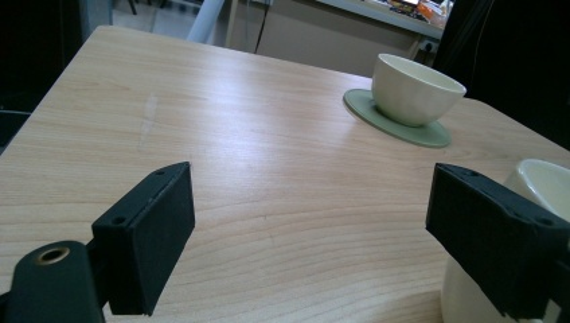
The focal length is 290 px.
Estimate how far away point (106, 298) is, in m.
0.065
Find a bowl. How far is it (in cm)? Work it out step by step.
Pixel: (416, 93)
Edges: (372, 79), (449, 108)
Span in the image = sqrt((449 - 372)^2 + (108 - 79)^2) = 82 px
Actual span: about 10.0 cm
Depth = focal length * actual span / span in the image = 290 * 10.0 / 82 = 35.4 cm
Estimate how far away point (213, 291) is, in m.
0.138
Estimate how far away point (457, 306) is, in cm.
12.0
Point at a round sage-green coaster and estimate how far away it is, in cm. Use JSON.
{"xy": [430, 136], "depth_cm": 38.2}
